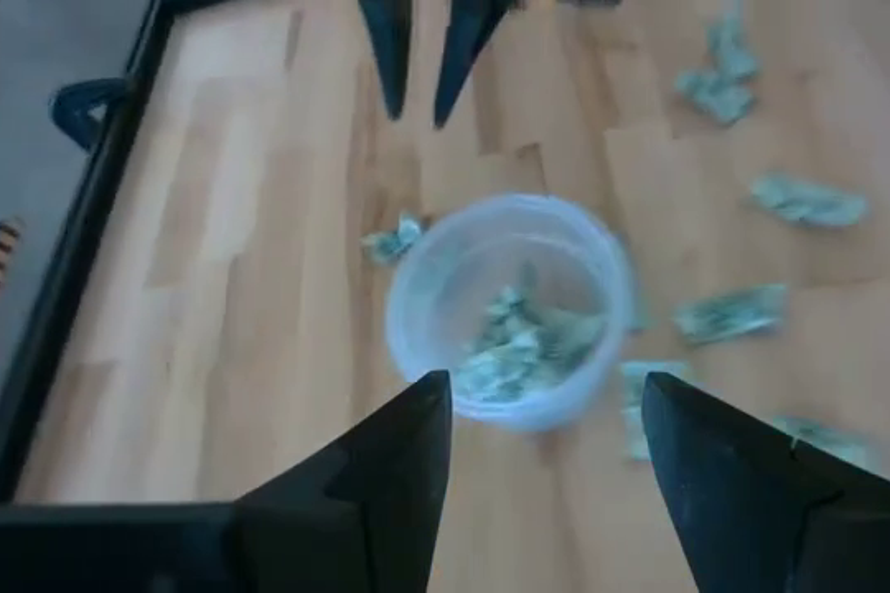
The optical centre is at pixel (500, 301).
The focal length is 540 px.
In the camera's frame, with x right, y up, z backward, what is the (x, y, z) position of the small packet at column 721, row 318 in cm? -> (11.8, -0.9, -28.5)
Using a camera-centered coordinate system with x right, y up, z backward, where is the translucent white cup, in cm? -> (0.8, 3.5, -26.2)
